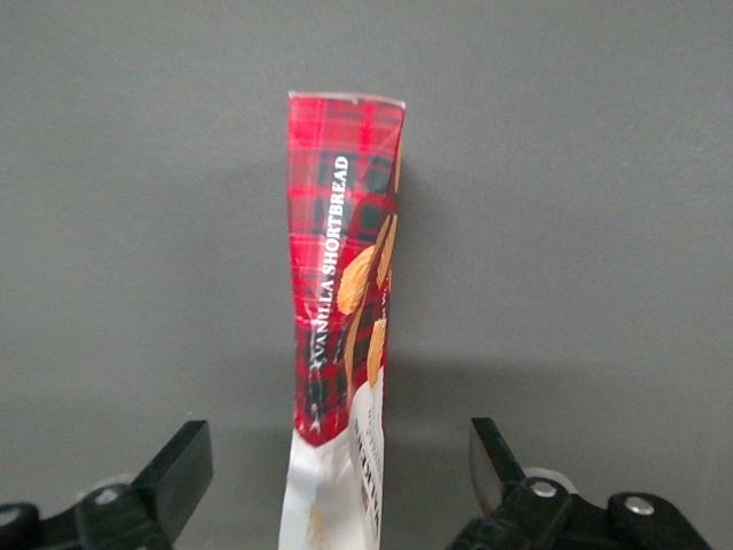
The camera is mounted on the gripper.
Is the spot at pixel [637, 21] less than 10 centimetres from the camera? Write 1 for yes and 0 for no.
0
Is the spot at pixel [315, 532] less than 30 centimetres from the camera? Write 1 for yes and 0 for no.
1
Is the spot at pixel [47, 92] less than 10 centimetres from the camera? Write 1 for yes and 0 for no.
0
